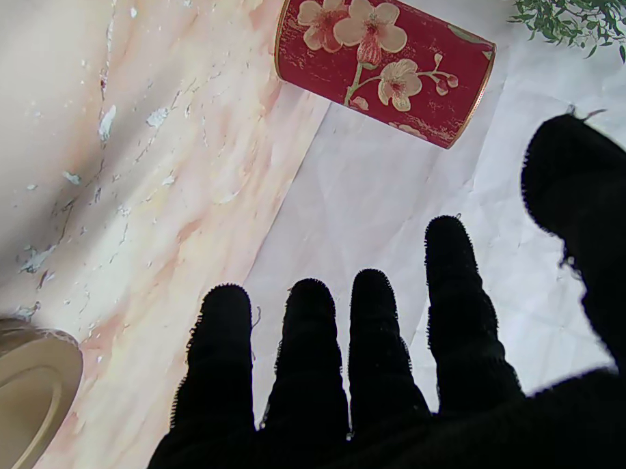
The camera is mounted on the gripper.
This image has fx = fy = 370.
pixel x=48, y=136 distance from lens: 15.6 centimetres
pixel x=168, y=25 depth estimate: 19.3 centimetres
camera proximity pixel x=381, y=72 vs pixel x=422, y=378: Pixel x=381, y=72
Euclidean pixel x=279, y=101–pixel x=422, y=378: 38.5 centimetres
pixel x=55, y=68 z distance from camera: 14.7 centimetres
